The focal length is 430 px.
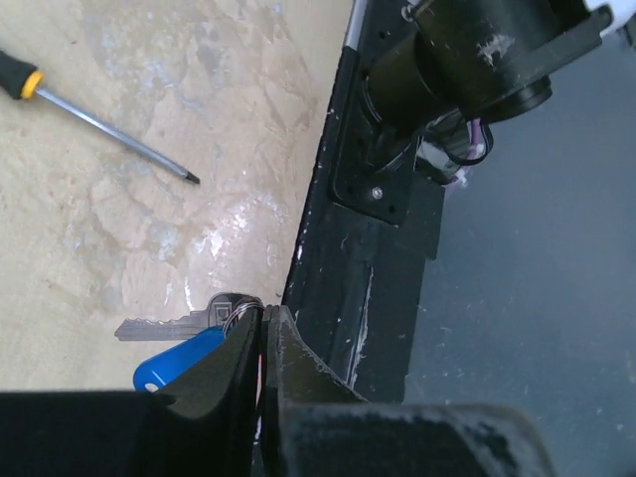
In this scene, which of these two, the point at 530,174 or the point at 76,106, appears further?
the point at 530,174

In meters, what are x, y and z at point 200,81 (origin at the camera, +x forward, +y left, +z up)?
(0.277, 0.078, 0.103)

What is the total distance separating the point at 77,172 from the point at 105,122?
34mm

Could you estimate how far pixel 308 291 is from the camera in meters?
0.296

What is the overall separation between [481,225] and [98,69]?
1.081 ft

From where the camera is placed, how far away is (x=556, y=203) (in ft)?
1.542

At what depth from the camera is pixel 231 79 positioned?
289mm

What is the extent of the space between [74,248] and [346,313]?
181mm

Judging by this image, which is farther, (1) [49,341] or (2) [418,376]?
(2) [418,376]

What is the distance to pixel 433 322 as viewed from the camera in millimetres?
349

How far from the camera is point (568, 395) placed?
43.5cm

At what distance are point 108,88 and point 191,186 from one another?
0.074 meters

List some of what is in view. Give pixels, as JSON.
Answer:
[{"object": "keys", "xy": [180, 348]}]

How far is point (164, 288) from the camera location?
0.247 meters

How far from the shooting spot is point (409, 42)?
0.286 m

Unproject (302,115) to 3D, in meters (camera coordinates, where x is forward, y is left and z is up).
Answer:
(0.317, 0.012, 0.091)

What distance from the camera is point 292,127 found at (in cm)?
31.1

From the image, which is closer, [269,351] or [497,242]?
[269,351]
